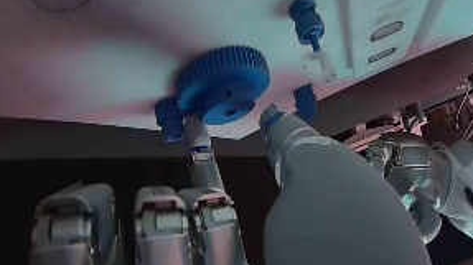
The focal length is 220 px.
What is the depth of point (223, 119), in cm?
14.9
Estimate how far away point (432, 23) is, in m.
0.120
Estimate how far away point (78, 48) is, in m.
0.071
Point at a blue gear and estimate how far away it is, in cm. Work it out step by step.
Pixel: (223, 84)
Edges: (177, 97), (268, 74)
Apparent size = √((268 - 177)² + (97 - 74)²) = 94 px
Actual size ≈ 5.5 cm
Distance from the camera = focal length × actual size / apparent size = 220 × 5.5 / 94 = 12.9 cm
